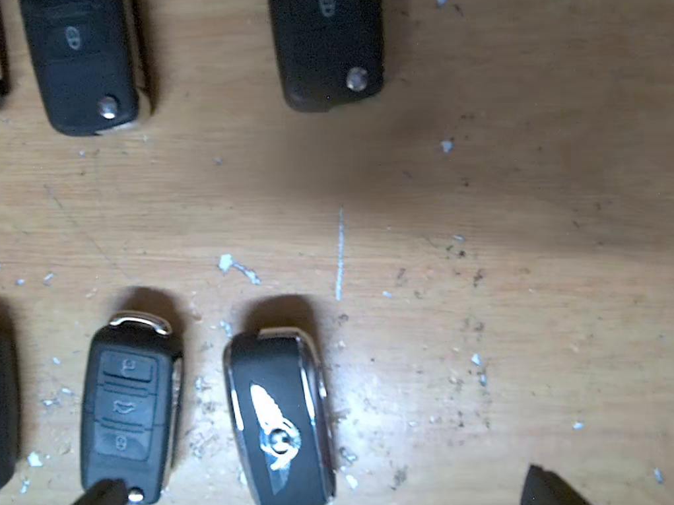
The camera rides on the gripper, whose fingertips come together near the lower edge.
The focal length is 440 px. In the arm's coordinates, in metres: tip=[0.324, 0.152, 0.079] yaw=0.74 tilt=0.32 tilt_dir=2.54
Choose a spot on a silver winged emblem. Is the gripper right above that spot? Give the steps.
Silver winged emblem: pixel (282, 424)
Spot straight below the gripper: (331, 362)
Error right in the image ≈ -0.016 m
Error up in the image ≈ -0.014 m
Image right, in the arm's axes = (cos(yaw), sin(yaw)) = (cos(0.74), sin(0.74)) = (0.738, 0.674)
Image up, in the arm's axes = (-sin(yaw), cos(yaw)) = (-0.674, 0.738)
Move = error right × image right + error up × image up = -0.016 × (0.738, 0.674) + (-0.014) × (-0.674, 0.738) = (-0.002, -0.021) m
Goal = tip + move = (0.324, 0.152) + (-0.002, -0.021) = (0.322, 0.131) m
Length of the move = √((-0.002)² + (-0.021)²) = 0.021 m
Lined up (within 0.02 m)? 0.021 ≥ 0.02, so no
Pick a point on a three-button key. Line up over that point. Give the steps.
Three-button key: pixel (127, 404)
Spot straight below the gripper: (331, 362)
Error right in the image ≈ -0.072 m
Error up in the image ≈ -0.010 m
Image right, in the arm's axes = (cos(yaw), sin(yaw)) = (cos(0.74), sin(0.74)) = (0.738, 0.674)
Image up, in the arm's axes = (-sin(yaw), cos(yaw)) = (-0.674, 0.738)
Move = error right × image right + error up × image up = -0.072 × (0.738, 0.674) + (-0.010) × (-0.674, 0.738) = (-0.046, -0.056) m
Goal = tip + move = (0.324, 0.152) + (-0.046, -0.056) = (0.278, 0.096) m
Length of the move = √((-0.046)² + (-0.056)²) = 0.072 m
Lined up before moving (within 0.02 m)? 0.072 ≥ 0.02, so no
